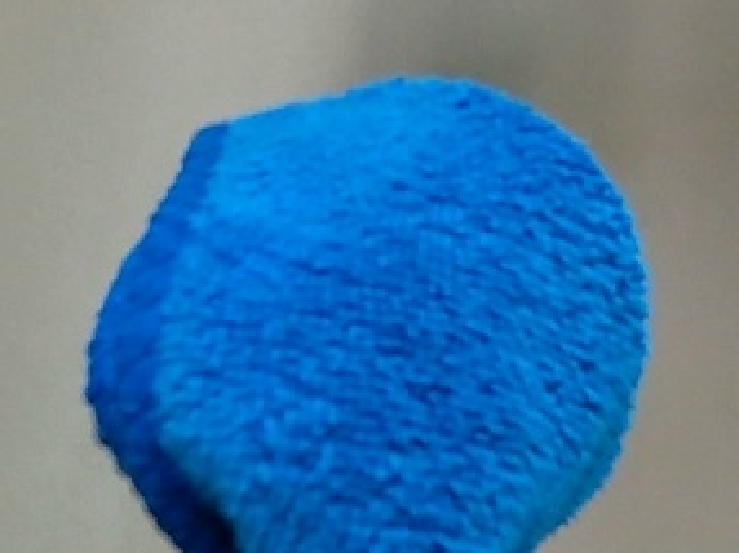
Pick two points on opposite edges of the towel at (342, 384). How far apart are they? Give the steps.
True size ≈ 5.5 cm
Edge pixels: (126, 255), (568, 519)
Apparent size = sqrt((568 - 126)^2 + (519 - 255)^2) = 515 px
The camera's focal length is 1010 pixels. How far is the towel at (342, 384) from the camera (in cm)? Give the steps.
Depth = focal length * true size / apparent size = 1010 * 5.5 / 515 = 10.8 cm
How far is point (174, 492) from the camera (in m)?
0.10
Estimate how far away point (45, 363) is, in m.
0.52
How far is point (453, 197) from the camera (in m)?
0.11
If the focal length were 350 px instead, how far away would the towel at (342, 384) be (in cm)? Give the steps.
Depth = focal length * true size / apparent size = 350 * 5.5 / 515 = 3.7 cm
